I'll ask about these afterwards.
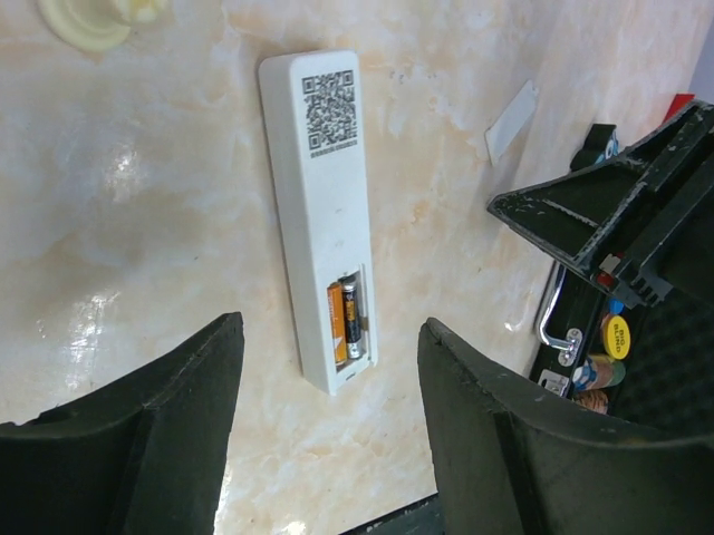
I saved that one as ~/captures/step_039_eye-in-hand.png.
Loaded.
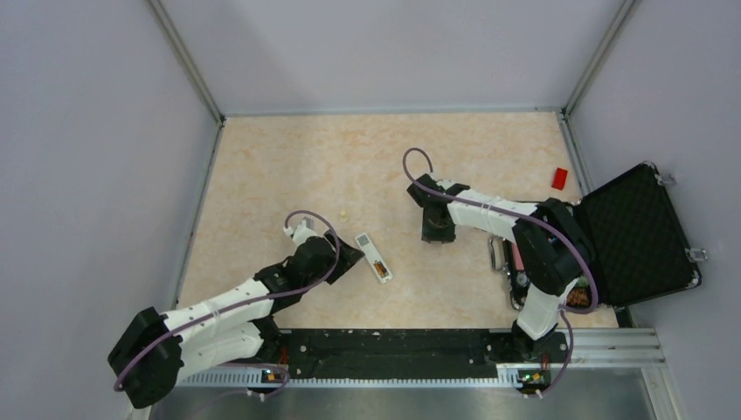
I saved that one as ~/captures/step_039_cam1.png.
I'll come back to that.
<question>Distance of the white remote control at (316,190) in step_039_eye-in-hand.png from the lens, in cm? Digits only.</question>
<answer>18.4</answer>
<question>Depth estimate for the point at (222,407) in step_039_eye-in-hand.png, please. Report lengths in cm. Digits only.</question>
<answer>11.8</answer>
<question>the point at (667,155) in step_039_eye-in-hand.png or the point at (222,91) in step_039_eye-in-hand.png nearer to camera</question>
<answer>point at (222,91) in step_039_eye-in-hand.png</answer>
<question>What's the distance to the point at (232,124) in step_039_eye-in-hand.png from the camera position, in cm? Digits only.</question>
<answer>17.3</answer>
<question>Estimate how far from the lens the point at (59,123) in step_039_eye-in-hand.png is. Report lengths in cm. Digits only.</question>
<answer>13.2</answer>
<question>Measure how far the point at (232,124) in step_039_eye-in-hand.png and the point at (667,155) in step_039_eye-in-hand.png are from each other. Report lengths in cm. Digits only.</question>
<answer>21.3</answer>
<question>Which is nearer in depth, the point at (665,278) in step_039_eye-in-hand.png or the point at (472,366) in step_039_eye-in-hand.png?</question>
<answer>point at (472,366) in step_039_eye-in-hand.png</answer>
